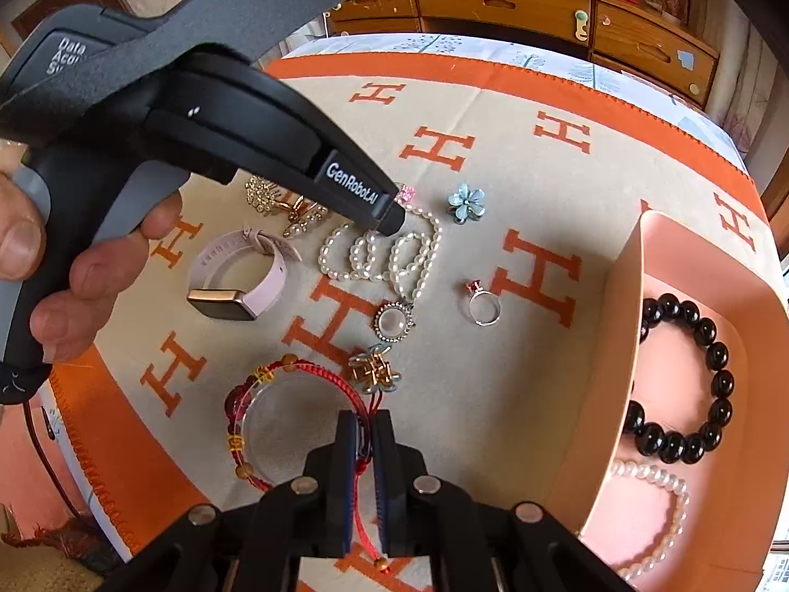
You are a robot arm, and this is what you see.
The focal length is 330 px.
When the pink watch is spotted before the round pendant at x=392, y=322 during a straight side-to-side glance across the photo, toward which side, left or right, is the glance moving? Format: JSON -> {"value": "right"}
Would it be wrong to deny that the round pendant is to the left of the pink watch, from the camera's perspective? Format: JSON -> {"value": "no"}
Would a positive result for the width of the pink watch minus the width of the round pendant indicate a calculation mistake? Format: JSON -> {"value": "no"}
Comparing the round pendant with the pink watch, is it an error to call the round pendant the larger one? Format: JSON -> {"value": "yes"}
